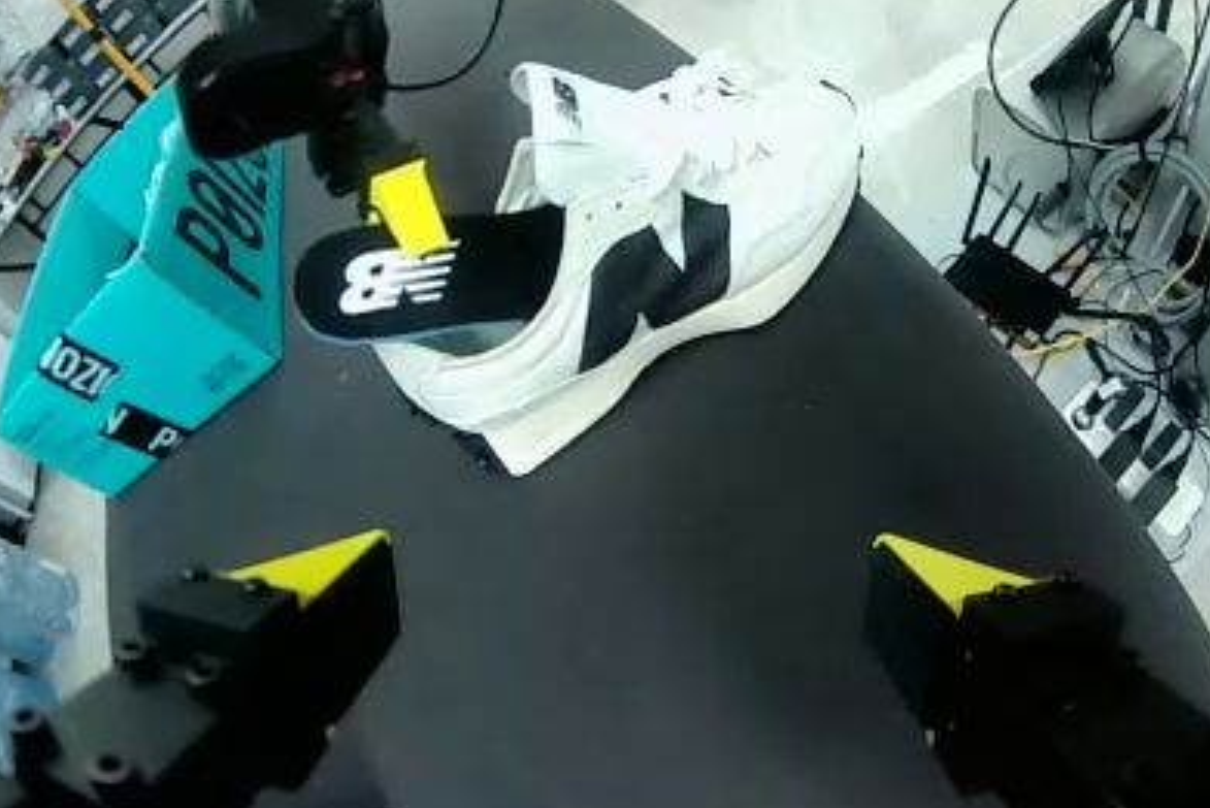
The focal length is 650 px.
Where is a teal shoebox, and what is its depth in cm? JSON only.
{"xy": [150, 326], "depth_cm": 39.6}
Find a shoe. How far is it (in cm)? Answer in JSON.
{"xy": [707, 181], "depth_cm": 31.4}
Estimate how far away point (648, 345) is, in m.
0.337
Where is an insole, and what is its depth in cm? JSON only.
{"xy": [363, 289], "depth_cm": 27.3}
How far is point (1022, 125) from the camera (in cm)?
82.4
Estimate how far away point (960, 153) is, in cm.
124.8
